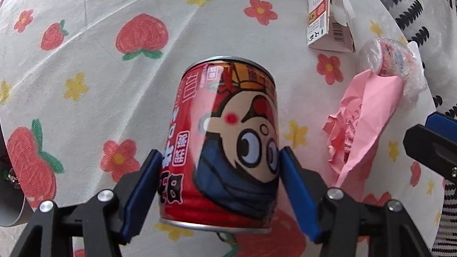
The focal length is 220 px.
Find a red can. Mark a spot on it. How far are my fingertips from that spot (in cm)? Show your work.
Where the fingertips would meet: at (220, 154), depth ≈ 13.1 cm
Red can: at (220, 164), depth ≈ 8.8 cm
Forward = object depth − fingertip depth = 8.8 − 13.1 = -4.3 cm
Right of the fingertips ≈ 0.0 cm
Down from the fingertips ≈ -0.7 cm
Straight-line distance = √(forward² + right² + down²) = √((-4.3)² + 0.0² + (-0.7)²) = 4.4 cm
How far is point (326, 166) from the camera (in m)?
0.176
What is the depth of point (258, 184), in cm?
8.8
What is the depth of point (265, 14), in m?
0.212
